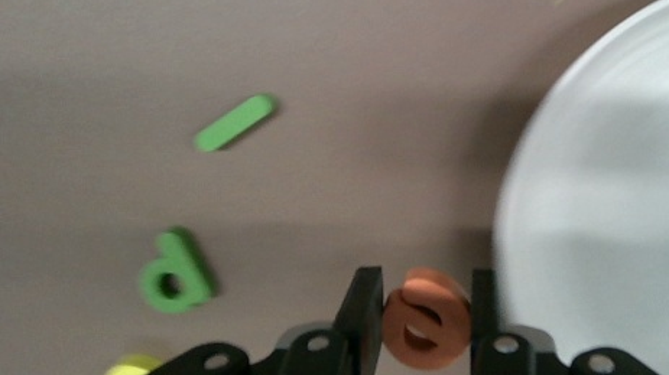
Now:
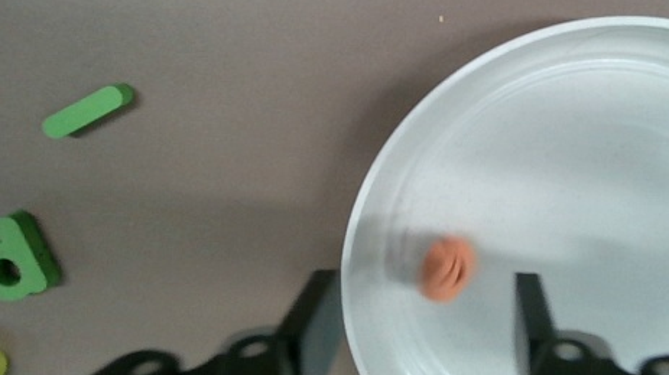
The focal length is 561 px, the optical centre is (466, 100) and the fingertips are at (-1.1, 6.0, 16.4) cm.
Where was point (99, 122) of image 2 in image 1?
[246, 133]
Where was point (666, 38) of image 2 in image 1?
out of view
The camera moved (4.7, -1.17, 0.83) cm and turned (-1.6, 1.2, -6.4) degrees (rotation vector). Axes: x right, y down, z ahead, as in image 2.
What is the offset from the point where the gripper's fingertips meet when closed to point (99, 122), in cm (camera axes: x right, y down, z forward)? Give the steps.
Match in image 1: (246, 133)
Lens distortion: small
Corrected for the turn = (246, 133) rotated by (1.6, -1.2, 6.4) degrees = (231, 92)
Parallax in x = 231 − 99 = 132 px
Pixels from centre = 231 − 466 = -235 px
Depth = (focal length × move right − pixels from centre × move ahead) ÷ parallax = (561 × 4.7 − (-235) × 0.83) ÷ 132 = (2636.7 − (-195.05)) ÷ 132 = 2831.75 ÷ 132 = 21.5 cm
Right of the camera = (x − centre x) × depth ÷ focal length = (99 − 466) × 21.5 ÷ 561 = -14.1 cm
Down from the camera = (y − centre y) × depth ÷ focal length = (122 − 100) × 21.5 ÷ 561 = 0.8 cm
From the fingertips = (right, down, depth) − fingertips = (-14.1, 0.8, 21.5) − (-1.1, 6.0, 16.4) = (-13.0, -5.2, 5.1) cm
Would the fingertips close on that exact spot? no
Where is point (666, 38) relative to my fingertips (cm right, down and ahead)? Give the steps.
Match in image 1: out of view, so can't triangulate
Depth by eye ≈ 19.6 cm
Right of the camera = (x − centre x) × depth ÷ focal length = (666 − 466) × 19.6 ÷ 561 = 7.0 cm
Down from the camera = (y − centre y) × depth ÷ focal length = (38 − 100) × 19.6 ÷ 561 = -2.2 cm
From the fingertips = (right, down, depth) − fingertips = (7.0, -2.2, 19.6) − (-1.1, 6.0, 16.4) = (8.1, -8.2, 3.2) cm
Would the fingertips close on that exact spot? no
